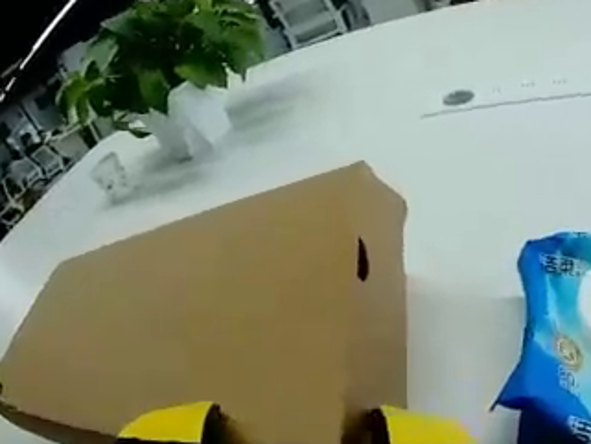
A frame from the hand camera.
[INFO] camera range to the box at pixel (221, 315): 0.152 m
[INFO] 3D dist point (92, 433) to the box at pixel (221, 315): 0.085 m
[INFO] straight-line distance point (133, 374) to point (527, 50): 0.586 m
